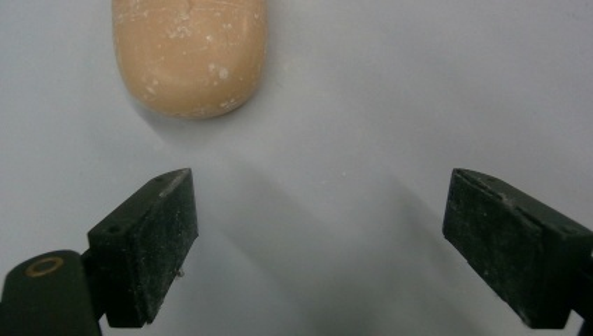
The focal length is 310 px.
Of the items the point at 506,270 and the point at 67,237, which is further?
the point at 67,237

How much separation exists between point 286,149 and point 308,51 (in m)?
0.044

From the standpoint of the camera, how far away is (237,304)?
109 millimetres

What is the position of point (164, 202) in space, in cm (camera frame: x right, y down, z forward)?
(-3.3, 0.9, 7.6)

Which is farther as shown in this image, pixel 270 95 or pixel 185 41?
pixel 270 95

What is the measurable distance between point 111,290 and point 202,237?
5.2 centimetres

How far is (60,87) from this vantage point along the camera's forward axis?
12.7 cm

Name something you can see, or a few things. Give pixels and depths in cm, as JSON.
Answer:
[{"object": "roll", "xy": [190, 53], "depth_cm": 10.1}]

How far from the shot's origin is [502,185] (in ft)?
0.252

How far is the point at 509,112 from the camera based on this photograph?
0.122 metres

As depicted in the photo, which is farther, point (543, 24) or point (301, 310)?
point (543, 24)

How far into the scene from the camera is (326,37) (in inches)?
5.12

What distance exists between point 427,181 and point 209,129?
0.290ft

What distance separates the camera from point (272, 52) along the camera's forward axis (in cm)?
12.9

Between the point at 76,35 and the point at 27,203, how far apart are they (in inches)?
2.91

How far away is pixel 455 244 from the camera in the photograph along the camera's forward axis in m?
0.087

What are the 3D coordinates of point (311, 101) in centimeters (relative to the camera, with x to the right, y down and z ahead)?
(0.6, -2.7, 12.4)

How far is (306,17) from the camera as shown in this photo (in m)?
0.132
